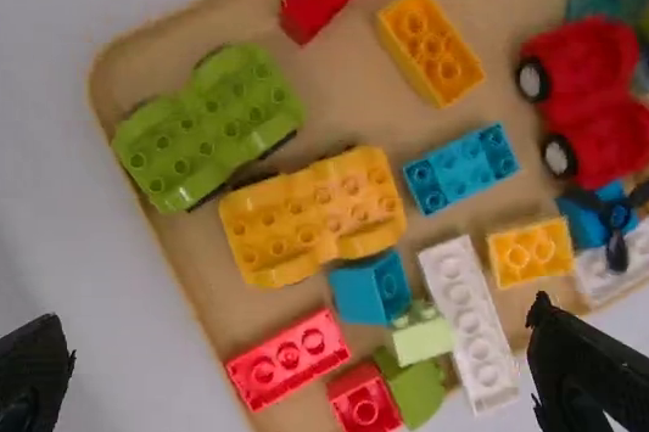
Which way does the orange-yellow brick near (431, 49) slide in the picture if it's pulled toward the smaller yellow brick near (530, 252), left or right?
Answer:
right
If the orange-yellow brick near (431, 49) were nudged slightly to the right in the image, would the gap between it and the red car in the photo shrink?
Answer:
yes
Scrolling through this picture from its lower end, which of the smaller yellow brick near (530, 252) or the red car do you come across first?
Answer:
the smaller yellow brick
